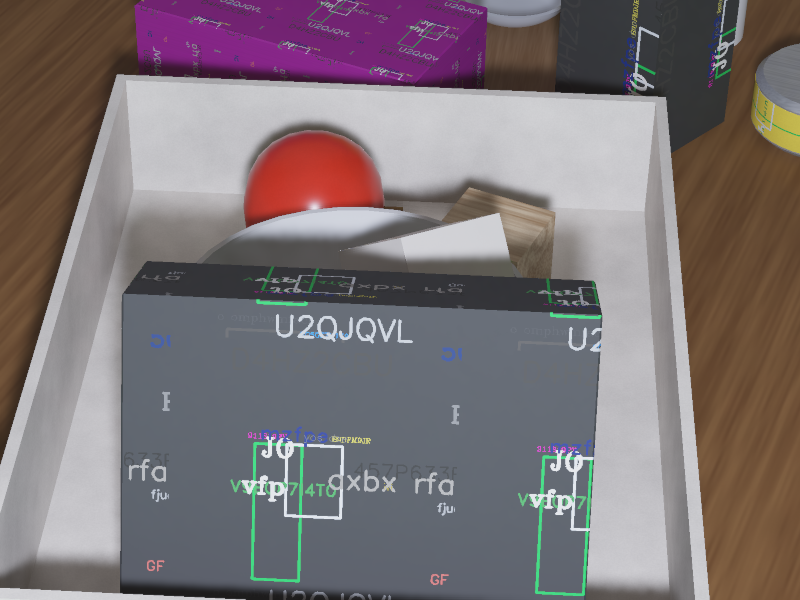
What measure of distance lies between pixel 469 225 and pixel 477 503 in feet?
0.56

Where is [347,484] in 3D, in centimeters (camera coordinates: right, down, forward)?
(-2.2, 7.6, 89.1)

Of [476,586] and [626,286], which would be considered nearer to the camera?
[476,586]

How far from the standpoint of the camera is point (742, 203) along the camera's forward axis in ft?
4.02

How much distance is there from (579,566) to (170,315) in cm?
19.8

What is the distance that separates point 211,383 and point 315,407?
0.04 m

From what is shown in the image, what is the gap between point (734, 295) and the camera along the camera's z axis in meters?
1.16

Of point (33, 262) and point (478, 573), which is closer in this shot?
point (478, 573)

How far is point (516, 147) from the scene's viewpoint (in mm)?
1190

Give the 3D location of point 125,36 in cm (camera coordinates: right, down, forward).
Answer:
(-17.3, -16.6, 136.1)

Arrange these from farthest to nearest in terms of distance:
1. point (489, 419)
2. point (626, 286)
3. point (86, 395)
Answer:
point (626, 286) → point (86, 395) → point (489, 419)

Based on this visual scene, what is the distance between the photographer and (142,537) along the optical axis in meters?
0.90

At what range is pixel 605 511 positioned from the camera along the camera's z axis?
101.5 centimetres

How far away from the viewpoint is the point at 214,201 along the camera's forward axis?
1.21 metres

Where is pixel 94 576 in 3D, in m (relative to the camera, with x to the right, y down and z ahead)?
(-0.138, 0.125, 0.975)

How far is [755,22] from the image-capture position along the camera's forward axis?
1387 mm

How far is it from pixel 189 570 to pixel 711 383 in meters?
0.32

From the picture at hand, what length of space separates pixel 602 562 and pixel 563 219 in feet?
0.89

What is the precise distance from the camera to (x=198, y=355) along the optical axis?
88.1cm

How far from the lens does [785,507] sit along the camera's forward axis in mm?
1024

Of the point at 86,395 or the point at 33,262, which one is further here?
the point at 33,262

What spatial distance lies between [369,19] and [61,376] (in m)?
0.34

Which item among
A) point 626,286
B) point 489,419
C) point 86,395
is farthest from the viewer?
point 626,286
